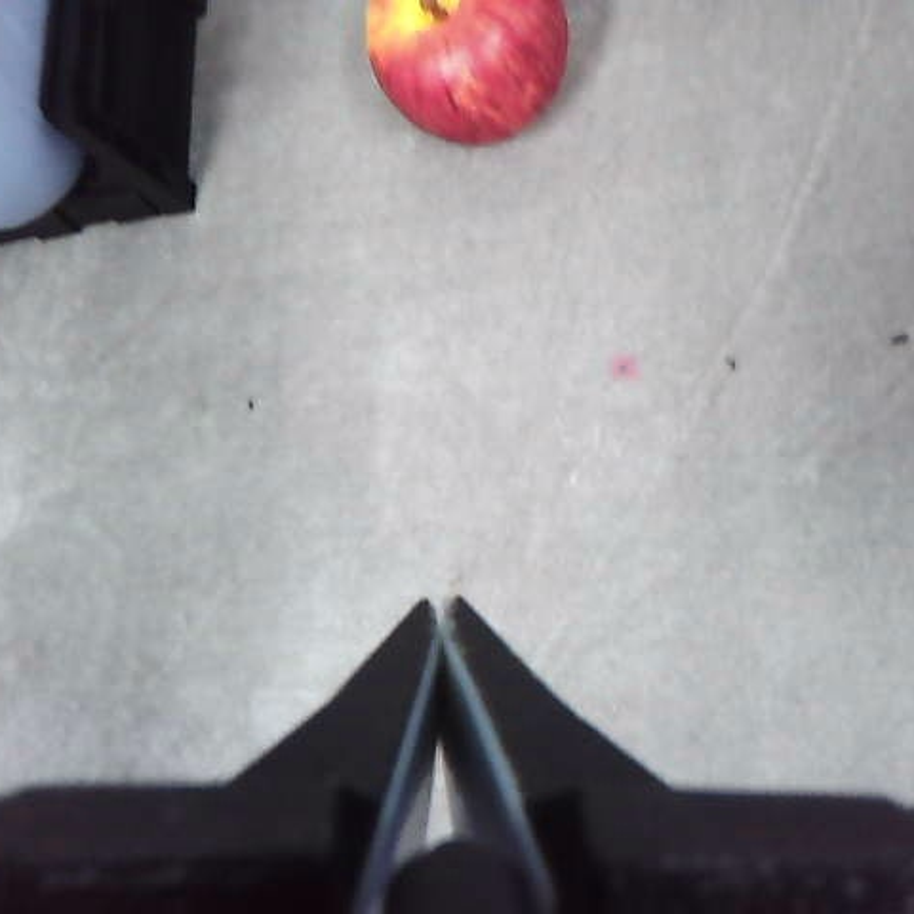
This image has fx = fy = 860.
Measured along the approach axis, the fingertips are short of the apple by 8 in.
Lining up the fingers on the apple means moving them 0 in right and 4 in up.
